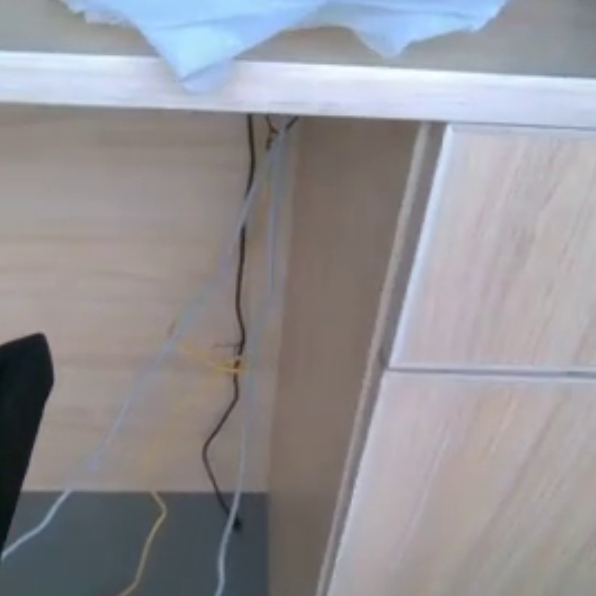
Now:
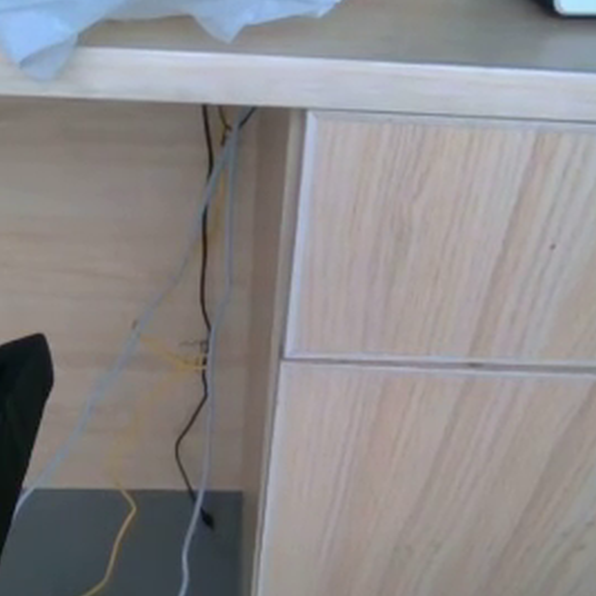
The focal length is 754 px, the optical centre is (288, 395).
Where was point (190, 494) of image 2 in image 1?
[218, 497]
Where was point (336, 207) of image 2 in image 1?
[463, 219]
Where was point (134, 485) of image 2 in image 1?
[164, 488]
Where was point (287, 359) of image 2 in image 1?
[392, 368]
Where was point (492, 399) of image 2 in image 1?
[588, 406]
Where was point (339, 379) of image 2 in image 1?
[440, 387]
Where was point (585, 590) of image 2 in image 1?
out of view
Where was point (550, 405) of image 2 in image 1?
out of view
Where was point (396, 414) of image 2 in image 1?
[491, 421]
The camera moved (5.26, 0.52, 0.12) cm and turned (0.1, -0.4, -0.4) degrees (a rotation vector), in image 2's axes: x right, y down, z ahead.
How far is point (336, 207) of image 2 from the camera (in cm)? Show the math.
Match in image 1: (463, 219)
Lens distortion: small
With the camera's turn undone = (463, 219) rotated by (-0.1, 0.4, 0.4) degrees = (470, 221)
Parallax in x = 470 - 336 = 134 px
Pixels from centre = 470 - 288 = 182 px
Depth = (focal length · move right - pixels from centre · move ahead) / parallax = (754 · 5.26 - 182 · 0.12) / 134 = (3966.04 - 21.84) / 134 = 3944.2 / 134 = 29.4 cm
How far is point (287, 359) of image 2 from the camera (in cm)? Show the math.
Match in image 1: (392, 368)
Lens distortion: small
With the camera's turn undone = (392, 368) rotated by (-0.1, 0.4, 0.4) degrees = (398, 370)
Parallax in x = 398 - 287 = 111 px
Pixels from centre = 398 - 288 = 110 px
Depth = (focal length · move right - pixels from centre · move ahead) / parallax = (754 · 5.26 - 110 · 0.12) / 111 = (3966.04 - 13.2) / 111 = 3952.84 / 111 = 35.6 cm
